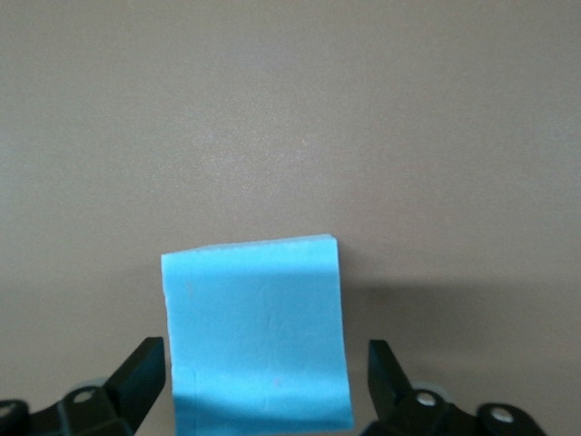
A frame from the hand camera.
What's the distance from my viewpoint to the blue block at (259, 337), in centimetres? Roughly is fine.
11 centimeters or so.
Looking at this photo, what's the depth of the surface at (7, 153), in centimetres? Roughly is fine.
Somewhere near 19 centimeters.
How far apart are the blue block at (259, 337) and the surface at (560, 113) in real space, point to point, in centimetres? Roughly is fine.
The distance is about 17 centimeters.
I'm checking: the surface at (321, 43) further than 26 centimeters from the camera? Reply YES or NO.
NO.
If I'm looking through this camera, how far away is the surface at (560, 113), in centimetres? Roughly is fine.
17 centimeters from the camera.
